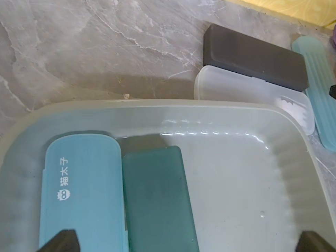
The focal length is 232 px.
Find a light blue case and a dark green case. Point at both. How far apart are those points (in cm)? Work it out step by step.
Light blue case: at (79, 216), depth: about 22.1 cm
Dark green case: at (162, 234), depth: about 24.0 cm
Difference in the image plane: about 8.1 cm
Depth difference = 24.0 - 22.1 = 1.9 cm
Distance = sqrt(difference in the image plane^2 + depth difference^2) = sqrt(8.1^2 + 1.9^2) = 8.3 cm
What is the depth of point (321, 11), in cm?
53.2
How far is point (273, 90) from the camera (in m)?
0.402
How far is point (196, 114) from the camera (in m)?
0.282
